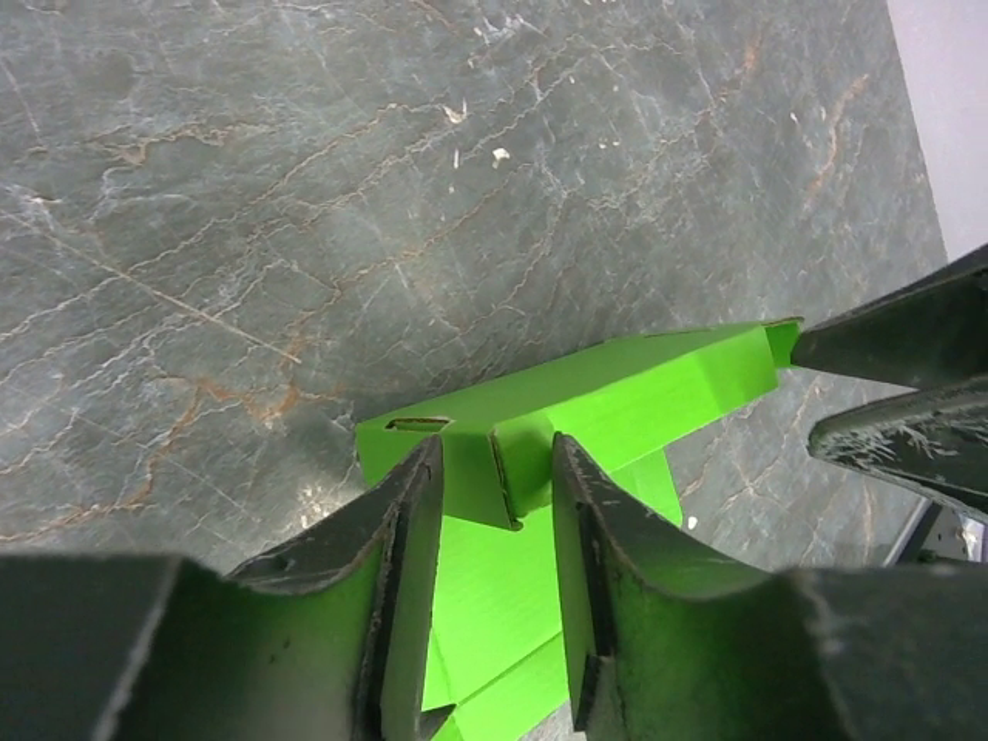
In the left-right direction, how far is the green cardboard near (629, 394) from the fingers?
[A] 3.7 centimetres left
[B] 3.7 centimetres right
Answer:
B
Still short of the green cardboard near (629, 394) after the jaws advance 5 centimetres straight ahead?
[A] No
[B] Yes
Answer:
A
